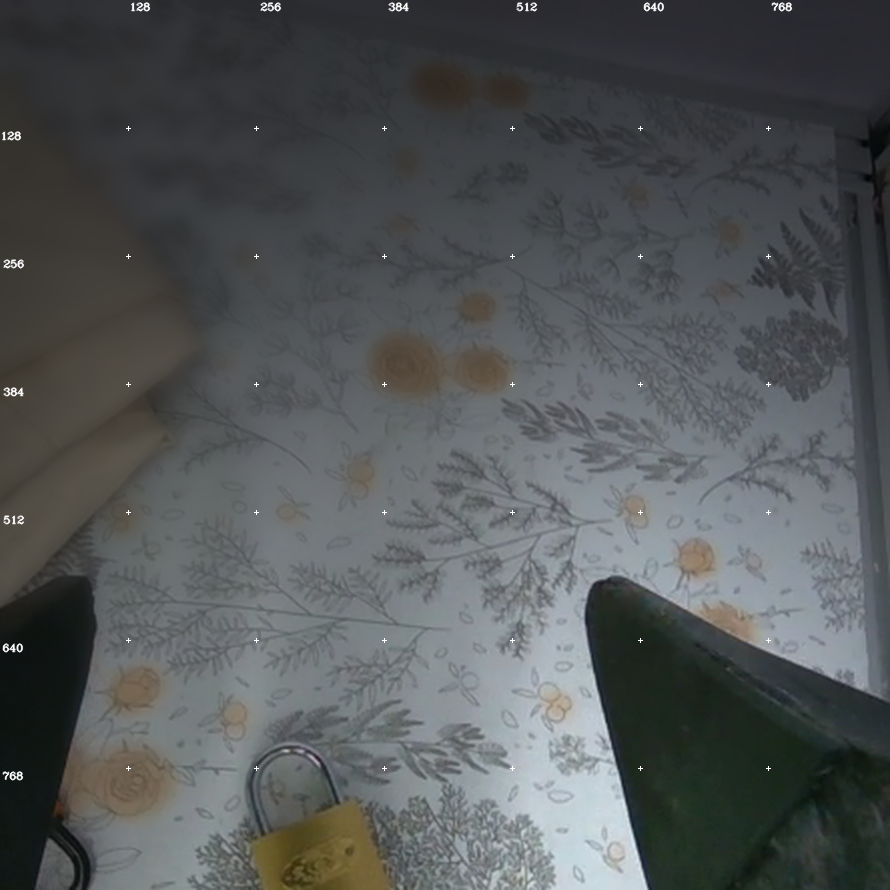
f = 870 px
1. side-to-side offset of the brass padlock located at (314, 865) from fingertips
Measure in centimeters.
left by 1
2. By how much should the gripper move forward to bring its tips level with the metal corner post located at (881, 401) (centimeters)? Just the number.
26
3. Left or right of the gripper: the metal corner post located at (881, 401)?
right
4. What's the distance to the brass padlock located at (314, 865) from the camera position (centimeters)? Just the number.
34
